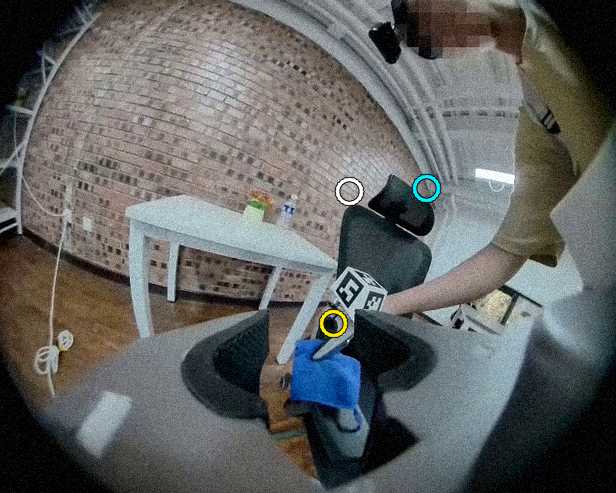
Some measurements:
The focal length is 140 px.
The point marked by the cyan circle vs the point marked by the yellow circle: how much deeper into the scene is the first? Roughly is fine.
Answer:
196 cm
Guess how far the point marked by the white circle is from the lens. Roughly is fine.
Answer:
133 cm
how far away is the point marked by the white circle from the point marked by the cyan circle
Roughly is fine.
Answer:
211 cm
